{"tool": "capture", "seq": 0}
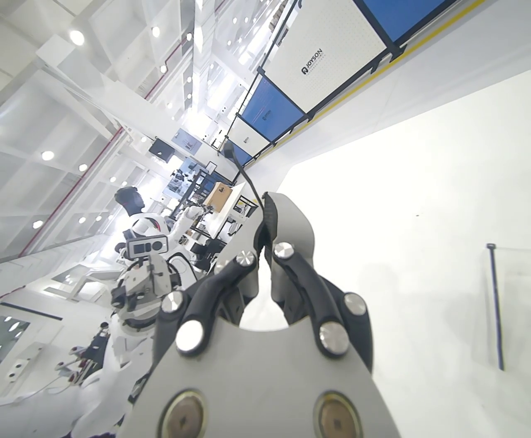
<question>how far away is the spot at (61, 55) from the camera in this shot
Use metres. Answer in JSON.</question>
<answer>{"estimate_m": 2.60}</answer>
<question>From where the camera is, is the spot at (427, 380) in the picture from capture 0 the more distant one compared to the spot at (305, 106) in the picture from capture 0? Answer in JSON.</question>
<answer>{"estimate": false}</answer>
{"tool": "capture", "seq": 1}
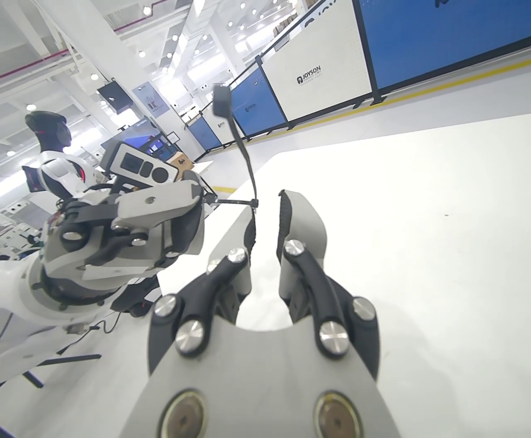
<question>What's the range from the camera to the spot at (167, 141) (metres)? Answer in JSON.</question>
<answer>{"estimate_m": 3.64}</answer>
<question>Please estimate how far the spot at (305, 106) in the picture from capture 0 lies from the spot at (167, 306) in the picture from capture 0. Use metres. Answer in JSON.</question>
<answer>{"estimate_m": 3.46}</answer>
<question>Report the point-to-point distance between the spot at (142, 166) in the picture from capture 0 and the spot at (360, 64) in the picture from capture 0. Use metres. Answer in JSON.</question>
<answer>{"estimate_m": 5.56}</answer>
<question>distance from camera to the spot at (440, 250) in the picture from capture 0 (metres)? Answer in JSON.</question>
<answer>{"estimate_m": 0.22}</answer>
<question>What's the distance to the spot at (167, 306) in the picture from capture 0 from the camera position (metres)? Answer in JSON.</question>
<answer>{"estimate_m": 0.07}</answer>
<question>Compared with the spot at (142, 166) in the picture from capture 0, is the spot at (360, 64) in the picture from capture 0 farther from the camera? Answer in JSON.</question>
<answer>{"estimate": false}</answer>
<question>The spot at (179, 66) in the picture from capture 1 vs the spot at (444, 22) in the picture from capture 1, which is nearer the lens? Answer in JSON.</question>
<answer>{"estimate": "spot at (444, 22) in the picture from capture 1"}</answer>
